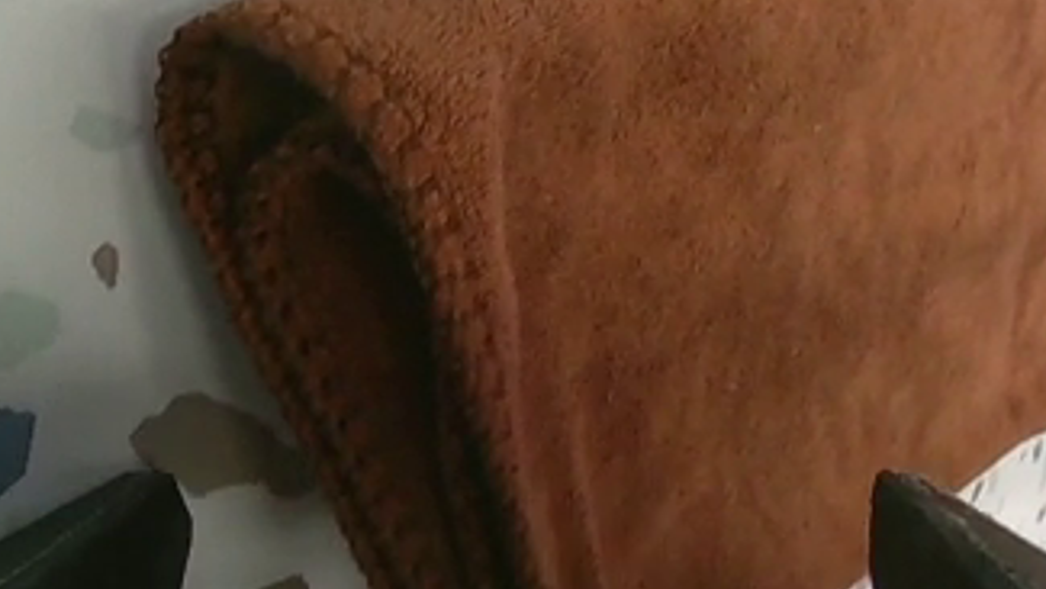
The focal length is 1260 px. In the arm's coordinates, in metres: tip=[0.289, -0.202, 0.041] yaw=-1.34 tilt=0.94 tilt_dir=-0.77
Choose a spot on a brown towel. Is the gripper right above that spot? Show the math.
Brown towel: pixel (625, 233)
Going straight down, the gripper lands at: (517, 497)
Offset right in the image ≈ 0.045 m
Offset up in the image ≈ 0.016 m
Image right, in the arm's axes = (cos(yaw), sin(yaw)) = (cos(-1.34), sin(-1.34)) = (0.229, -0.973)
Image up, in the arm's axes = (-sin(yaw), cos(yaw)) = (0.973, 0.229)
Move = offset right × image right + offset up × image up = 0.045 × (0.229, -0.973) + 0.016 × (0.973, 0.229) = (0.026, -0.040) m
New position = tip + move = (0.289, -0.202) + (0.026, -0.040) = (0.315, -0.242) m
Distance to move = √(0.026² + (-0.040)²) = 0.048 m
Lined up (within 0.02 m)? 0.048 ≥ 0.02, so no
